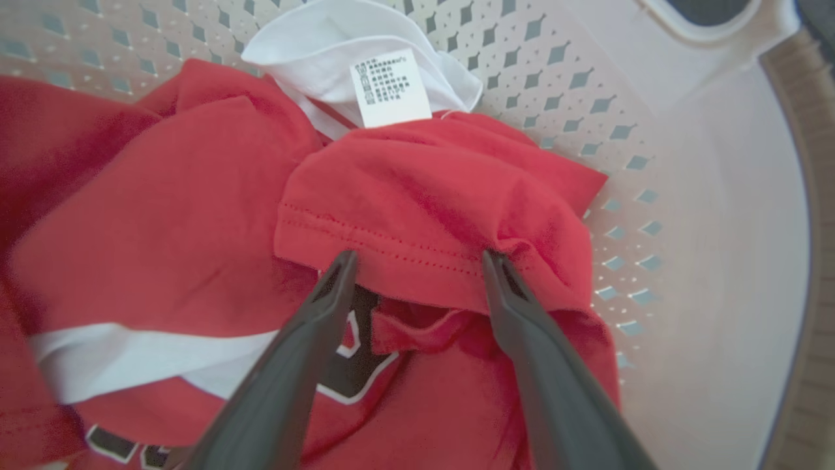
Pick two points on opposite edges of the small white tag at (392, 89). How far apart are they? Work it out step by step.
True span ~ 2.9 cm
Edges: (356, 100), (422, 81)
Span in pixels = sqrt((422 - 356)**2 + (100 - 81)**2) = 69 px
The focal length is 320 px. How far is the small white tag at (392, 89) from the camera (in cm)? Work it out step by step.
Distance = focal length * true span / span in pixels = 320 * 2.9 / 69 = 13.4 cm
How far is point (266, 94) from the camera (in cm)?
13.5
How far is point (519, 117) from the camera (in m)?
0.150
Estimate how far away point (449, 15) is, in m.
0.134
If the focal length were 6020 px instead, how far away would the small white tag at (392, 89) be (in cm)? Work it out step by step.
Distance = focal length * true span / span in pixels = 6020 * 2.9 / 69 = 253.0 cm
